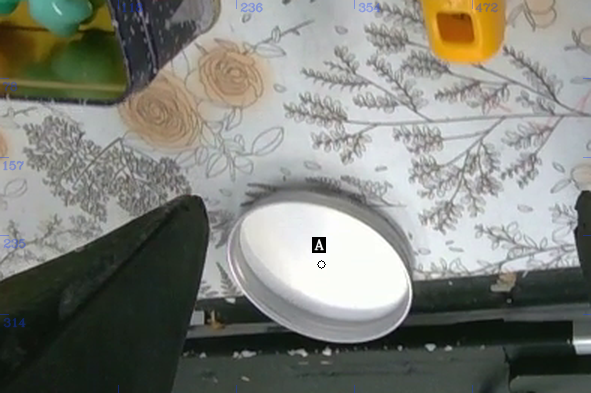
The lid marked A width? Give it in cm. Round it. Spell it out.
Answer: nine centimetres
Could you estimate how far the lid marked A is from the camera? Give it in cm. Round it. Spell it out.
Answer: thirty centimetres
